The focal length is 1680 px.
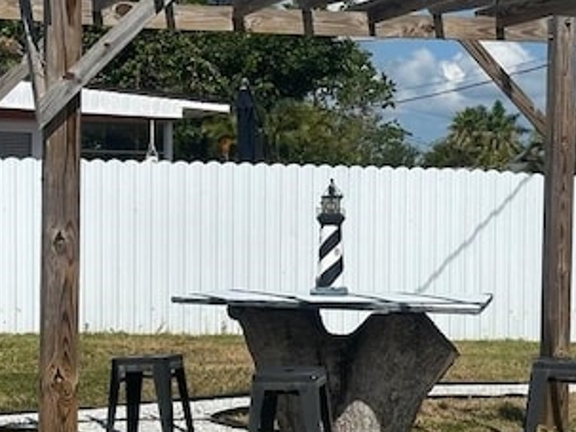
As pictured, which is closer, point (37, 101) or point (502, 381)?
point (37, 101)

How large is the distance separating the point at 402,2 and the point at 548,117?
129 cm

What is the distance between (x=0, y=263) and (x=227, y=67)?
849 inches

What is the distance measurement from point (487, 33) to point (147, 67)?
82.9 ft

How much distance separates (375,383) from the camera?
8.83m

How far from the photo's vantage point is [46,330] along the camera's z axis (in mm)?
7213

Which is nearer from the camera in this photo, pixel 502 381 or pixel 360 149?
pixel 502 381

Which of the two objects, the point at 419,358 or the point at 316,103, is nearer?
the point at 419,358

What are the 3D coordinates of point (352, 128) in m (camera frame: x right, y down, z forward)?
(1.51, -2.04, 39.17)

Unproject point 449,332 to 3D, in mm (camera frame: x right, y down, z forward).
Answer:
(1712, 1230, 17725)

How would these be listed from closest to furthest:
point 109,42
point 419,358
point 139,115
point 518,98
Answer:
point 109,42, point 419,358, point 518,98, point 139,115

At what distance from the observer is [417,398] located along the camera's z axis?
8929mm

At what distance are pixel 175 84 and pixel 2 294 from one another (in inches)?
761

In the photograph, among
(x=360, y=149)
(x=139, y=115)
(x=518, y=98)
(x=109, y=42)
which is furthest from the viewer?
(x=360, y=149)

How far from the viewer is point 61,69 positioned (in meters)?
7.16

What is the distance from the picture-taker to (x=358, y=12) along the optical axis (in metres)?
10.9

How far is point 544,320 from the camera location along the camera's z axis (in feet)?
35.0

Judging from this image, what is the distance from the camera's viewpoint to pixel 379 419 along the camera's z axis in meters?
8.88

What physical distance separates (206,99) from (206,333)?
8.27 meters

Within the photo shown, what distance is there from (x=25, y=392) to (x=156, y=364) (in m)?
3.97

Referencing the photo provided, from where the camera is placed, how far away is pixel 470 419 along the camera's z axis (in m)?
11.6

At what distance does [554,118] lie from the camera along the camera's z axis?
10.7m

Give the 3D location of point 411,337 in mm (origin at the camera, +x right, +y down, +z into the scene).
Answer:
(643, 634, 8718)
